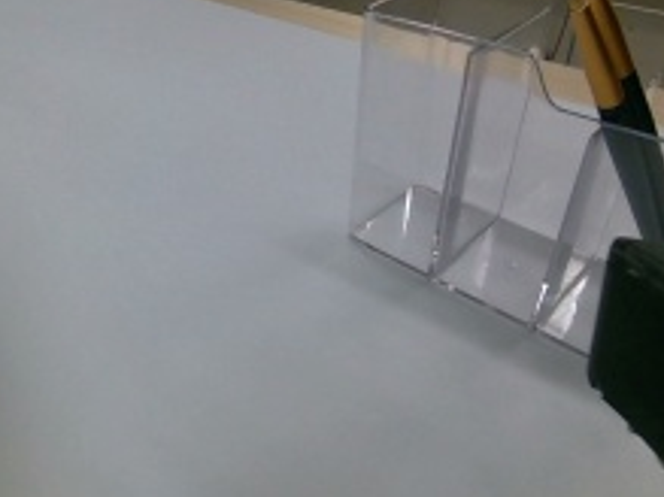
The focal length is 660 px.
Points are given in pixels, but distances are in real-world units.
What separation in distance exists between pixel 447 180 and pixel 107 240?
0.475 ft

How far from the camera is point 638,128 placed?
0.662 feet

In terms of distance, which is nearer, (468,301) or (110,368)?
(110,368)

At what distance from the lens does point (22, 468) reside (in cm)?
19.0

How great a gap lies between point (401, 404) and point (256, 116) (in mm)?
213

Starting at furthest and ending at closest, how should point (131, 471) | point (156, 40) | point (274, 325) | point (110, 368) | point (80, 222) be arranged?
point (156, 40)
point (80, 222)
point (274, 325)
point (110, 368)
point (131, 471)

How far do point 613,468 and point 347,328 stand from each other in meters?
0.091

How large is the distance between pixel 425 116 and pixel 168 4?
14.82 inches

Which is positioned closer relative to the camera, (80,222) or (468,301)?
(468,301)

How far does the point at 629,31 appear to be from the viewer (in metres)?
0.241

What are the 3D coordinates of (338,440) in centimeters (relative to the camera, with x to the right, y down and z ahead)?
(0.1, 5.9, 20.9)

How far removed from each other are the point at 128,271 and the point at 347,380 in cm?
10.2

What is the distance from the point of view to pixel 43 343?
0.229 m

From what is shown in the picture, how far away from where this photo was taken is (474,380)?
0.234 metres

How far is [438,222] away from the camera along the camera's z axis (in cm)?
25.7

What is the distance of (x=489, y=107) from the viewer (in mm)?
220

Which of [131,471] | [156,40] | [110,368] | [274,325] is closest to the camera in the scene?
[131,471]

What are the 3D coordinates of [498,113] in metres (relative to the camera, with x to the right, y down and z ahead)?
(0.052, -0.043, 0.219)

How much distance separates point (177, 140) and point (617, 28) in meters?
0.231

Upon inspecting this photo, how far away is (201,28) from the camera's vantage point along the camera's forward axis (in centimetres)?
49.1

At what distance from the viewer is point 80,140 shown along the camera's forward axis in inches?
13.70

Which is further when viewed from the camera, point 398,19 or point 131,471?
point 398,19

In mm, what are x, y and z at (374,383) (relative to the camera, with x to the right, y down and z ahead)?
(13, 45, 229)
